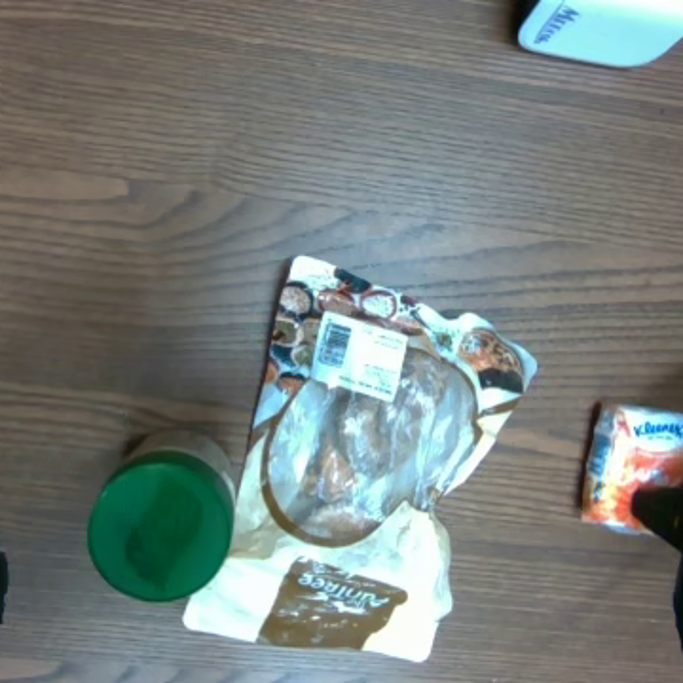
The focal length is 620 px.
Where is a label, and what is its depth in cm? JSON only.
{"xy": [363, 350], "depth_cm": 34.0}
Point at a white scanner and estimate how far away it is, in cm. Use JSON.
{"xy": [602, 31], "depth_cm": 34.4}
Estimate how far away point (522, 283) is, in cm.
38.0
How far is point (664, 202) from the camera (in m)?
0.388
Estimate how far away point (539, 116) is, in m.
0.377
